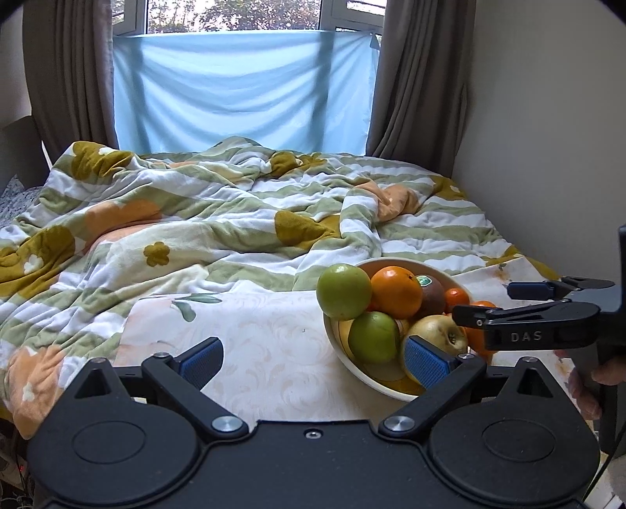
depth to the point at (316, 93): 120 cm
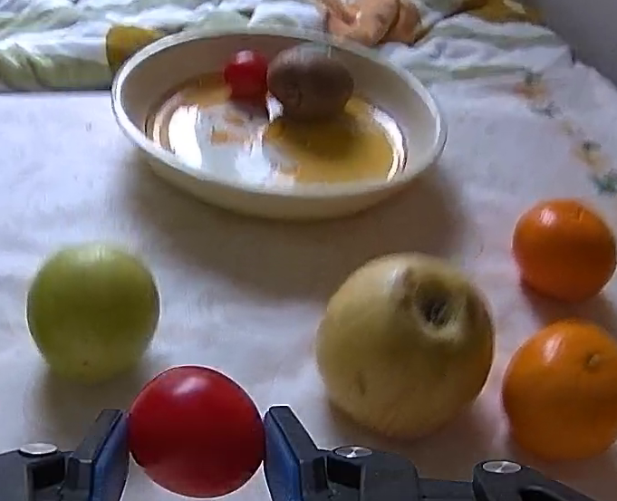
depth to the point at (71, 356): 24 cm
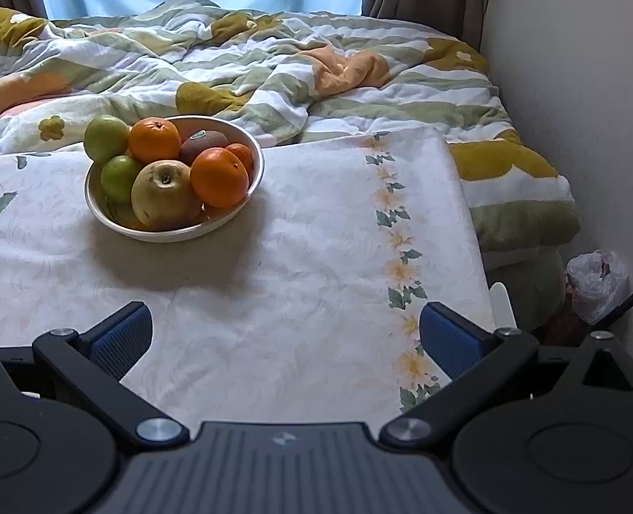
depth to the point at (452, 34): 132 cm
